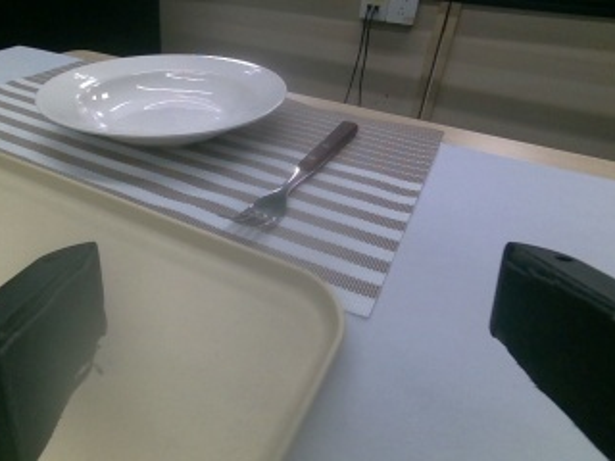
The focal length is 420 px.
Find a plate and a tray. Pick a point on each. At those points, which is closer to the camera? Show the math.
Plate: pixel (164, 100), depth: about 40.8 cm
Tray: pixel (227, 321), depth: about 19.3 cm
Compare the depths: 19.3 < 40.8
Closer to the camera: tray
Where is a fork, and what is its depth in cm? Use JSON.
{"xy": [264, 216], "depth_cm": 27.0}
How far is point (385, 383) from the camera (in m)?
0.174
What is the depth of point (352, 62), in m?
1.428
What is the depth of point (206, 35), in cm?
158.0
